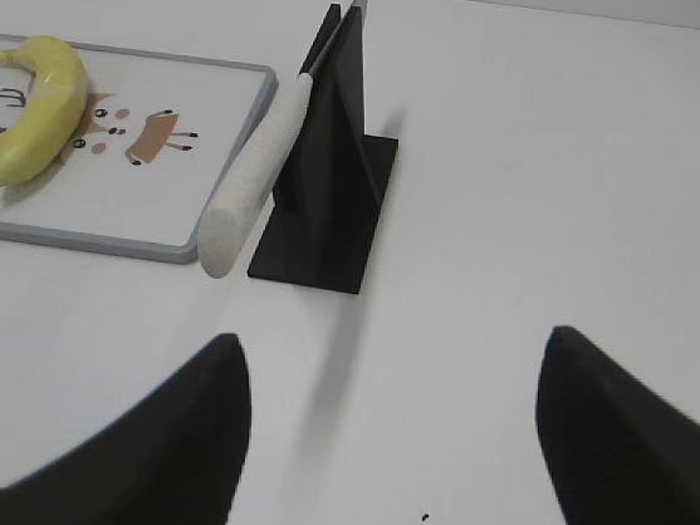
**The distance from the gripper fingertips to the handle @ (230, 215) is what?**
Estimated at 16.4cm.

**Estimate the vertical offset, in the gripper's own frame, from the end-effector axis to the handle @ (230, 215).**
Move the gripper 2.1cm down.

